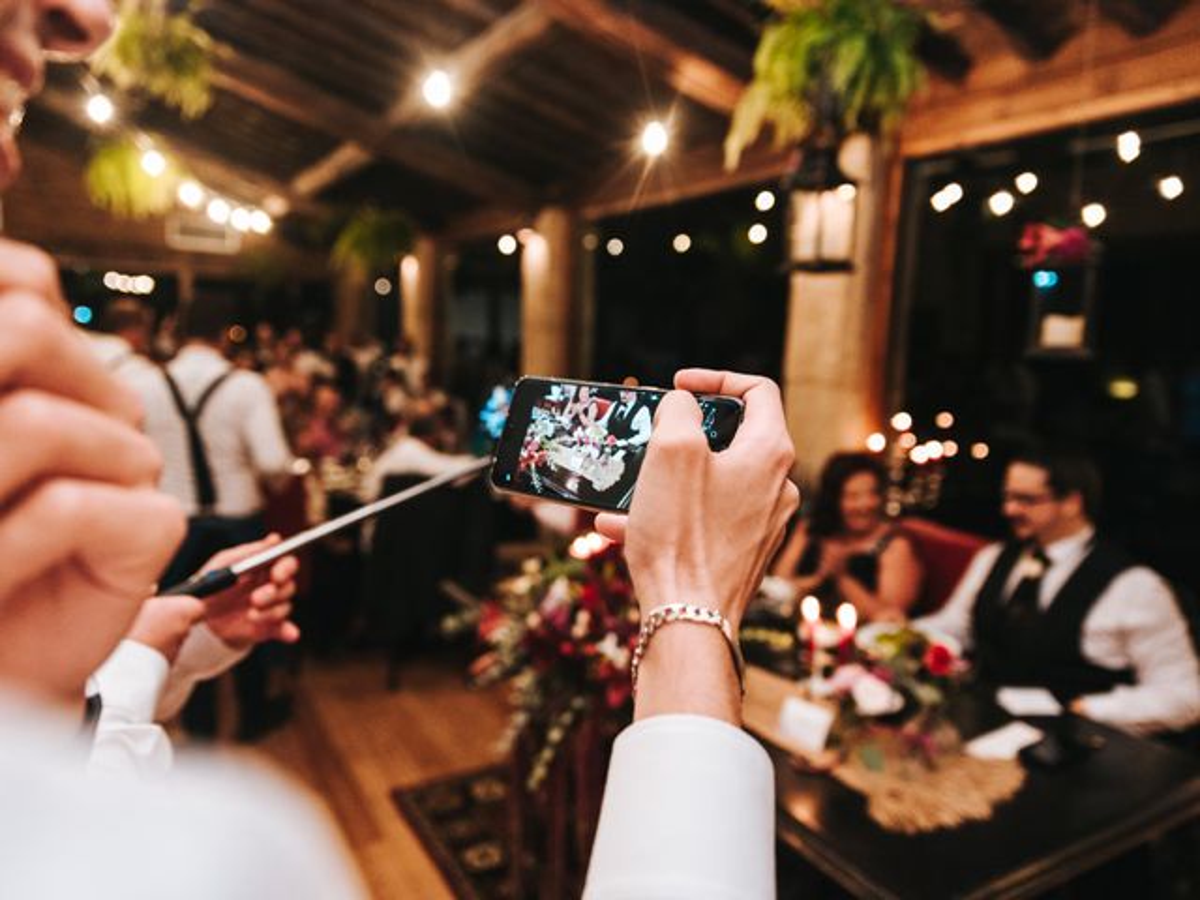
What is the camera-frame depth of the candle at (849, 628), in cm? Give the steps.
Opposite edges: (846, 602), (853, 660)
Physical size parallel to the image plane ≈ 14.3 cm
Apparent size = √((853 − 846)² + (660 − 602)²) = 58 px
Focal length ≈ 800 px
Depth = focal length × physical size / apparent size = 800 × 14.3 / 58 = 197.2 cm
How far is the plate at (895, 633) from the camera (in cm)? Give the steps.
Opposite edges: (855, 639), (956, 640)
Physical size parallel to the image plane ≈ 29.4 cm
Apparent size = √((956 − 855)² + (640 − 639)²) = 101 px
Depth = focal length × physical size / apparent size = 800 × 29.4 / 101 = 232.9 cm
